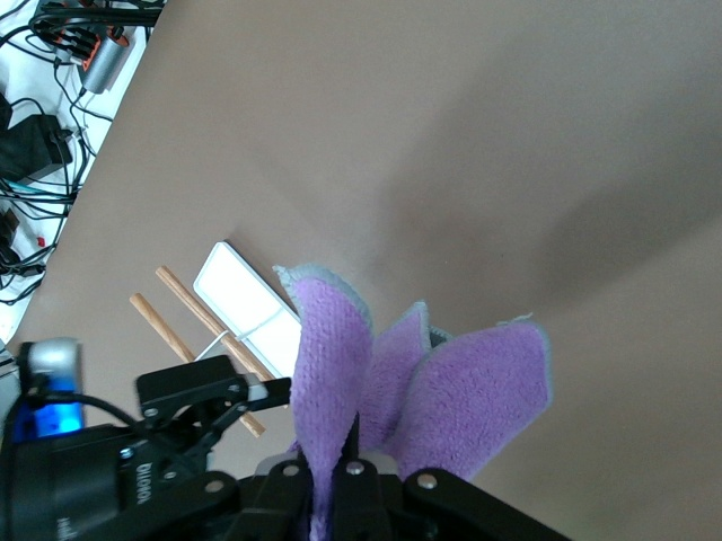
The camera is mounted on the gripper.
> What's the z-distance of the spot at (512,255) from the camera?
~0.460 m.
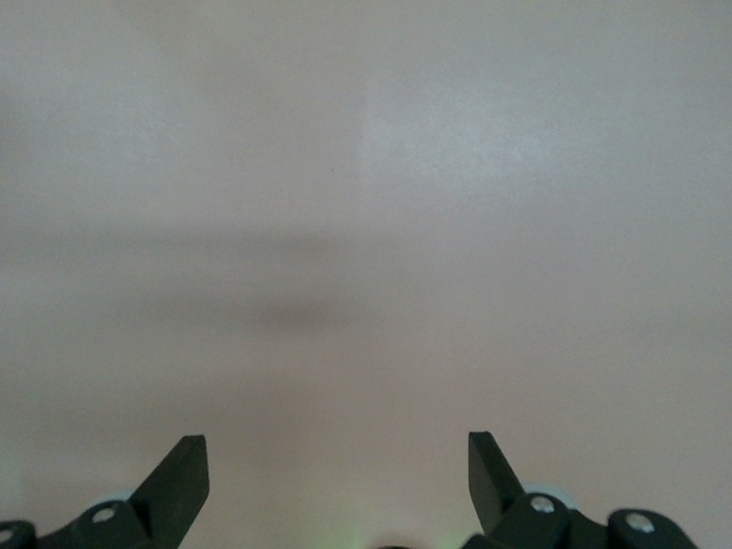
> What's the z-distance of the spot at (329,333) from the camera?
~0.627 m.
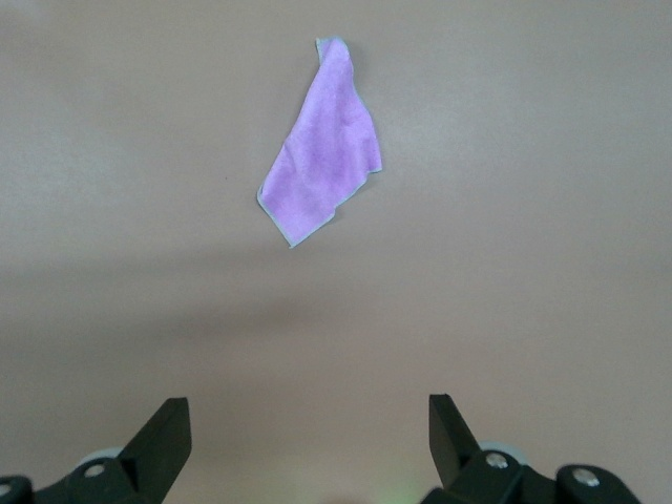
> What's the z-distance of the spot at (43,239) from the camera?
~0.616 m.
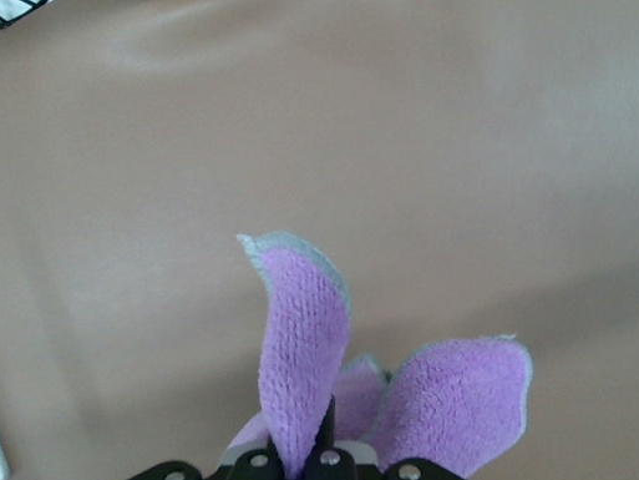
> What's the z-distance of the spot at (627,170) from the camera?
~0.411 m.
